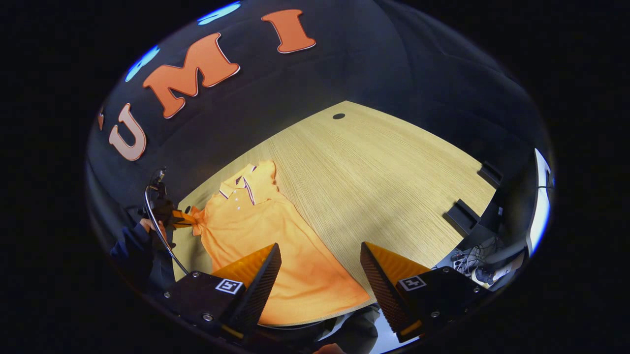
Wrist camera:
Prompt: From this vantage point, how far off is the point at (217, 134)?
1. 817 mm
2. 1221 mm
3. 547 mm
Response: 3

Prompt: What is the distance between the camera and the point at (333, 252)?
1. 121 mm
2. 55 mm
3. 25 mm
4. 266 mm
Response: 4

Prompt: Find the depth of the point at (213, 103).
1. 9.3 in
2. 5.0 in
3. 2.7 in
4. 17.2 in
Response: 4

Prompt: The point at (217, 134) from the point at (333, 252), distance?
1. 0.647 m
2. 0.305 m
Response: 1

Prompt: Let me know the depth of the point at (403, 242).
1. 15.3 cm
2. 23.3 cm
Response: 2

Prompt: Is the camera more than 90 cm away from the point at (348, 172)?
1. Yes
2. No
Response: 2

